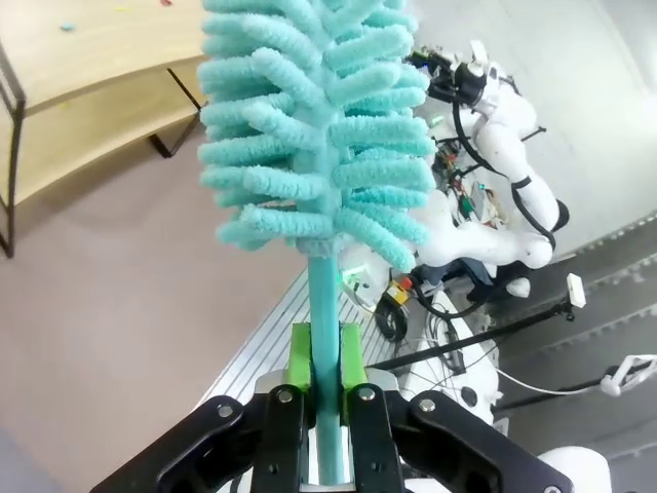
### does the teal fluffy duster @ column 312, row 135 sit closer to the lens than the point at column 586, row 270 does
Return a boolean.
True

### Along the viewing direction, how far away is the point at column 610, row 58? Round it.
Around 2.3 m.

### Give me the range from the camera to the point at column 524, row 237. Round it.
Around 1.0 m.

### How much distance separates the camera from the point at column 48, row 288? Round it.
Around 0.5 m.

